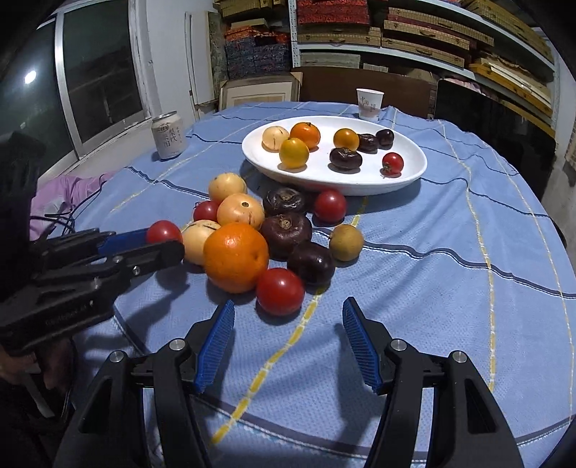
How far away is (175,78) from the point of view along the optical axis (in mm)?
1035

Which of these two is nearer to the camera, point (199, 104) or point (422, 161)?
point (422, 161)

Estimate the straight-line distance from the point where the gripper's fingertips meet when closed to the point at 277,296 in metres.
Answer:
0.01

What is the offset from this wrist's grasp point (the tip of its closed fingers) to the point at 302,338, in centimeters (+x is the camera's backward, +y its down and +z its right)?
(-0.1, 2.2, 0.7)

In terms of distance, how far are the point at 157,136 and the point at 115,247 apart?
32.2 centimetres

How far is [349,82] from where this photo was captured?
1.07 meters

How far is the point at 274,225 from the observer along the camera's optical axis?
0.589ft

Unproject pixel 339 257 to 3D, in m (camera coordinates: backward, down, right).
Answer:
(-0.167, 0.009, 0.038)

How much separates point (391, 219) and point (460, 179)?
167 millimetres

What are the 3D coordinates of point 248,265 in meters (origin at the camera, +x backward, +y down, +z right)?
(-0.138, 0.013, -0.026)

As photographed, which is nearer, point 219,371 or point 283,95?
point 219,371

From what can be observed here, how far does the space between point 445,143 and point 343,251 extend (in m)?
0.48

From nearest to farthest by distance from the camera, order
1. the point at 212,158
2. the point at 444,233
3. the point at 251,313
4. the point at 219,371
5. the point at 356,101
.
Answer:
1. the point at 219,371
2. the point at 251,313
3. the point at 444,233
4. the point at 212,158
5. the point at 356,101

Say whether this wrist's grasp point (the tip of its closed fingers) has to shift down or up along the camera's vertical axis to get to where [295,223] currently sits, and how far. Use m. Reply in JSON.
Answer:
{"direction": "up", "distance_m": 0.055}

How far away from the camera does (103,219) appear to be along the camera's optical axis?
0.24 meters

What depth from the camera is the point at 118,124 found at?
0.91 m

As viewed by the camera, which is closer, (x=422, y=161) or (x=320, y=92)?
(x=422, y=161)

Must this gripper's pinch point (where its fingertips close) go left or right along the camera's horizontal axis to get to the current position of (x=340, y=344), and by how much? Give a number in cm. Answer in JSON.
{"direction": "right", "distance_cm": 3.0}

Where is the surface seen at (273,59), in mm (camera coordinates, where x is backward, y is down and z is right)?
(-1187, -1350, -117)

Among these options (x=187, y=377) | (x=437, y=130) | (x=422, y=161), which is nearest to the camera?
(x=187, y=377)

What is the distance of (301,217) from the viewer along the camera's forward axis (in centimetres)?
18.5

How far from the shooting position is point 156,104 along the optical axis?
104.6 centimetres

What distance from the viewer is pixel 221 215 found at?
0.18 m

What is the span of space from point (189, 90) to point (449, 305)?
177.5 cm

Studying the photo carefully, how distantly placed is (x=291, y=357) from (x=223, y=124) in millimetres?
564

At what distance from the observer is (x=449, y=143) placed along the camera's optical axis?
0.40m

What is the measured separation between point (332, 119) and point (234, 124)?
0.864 ft
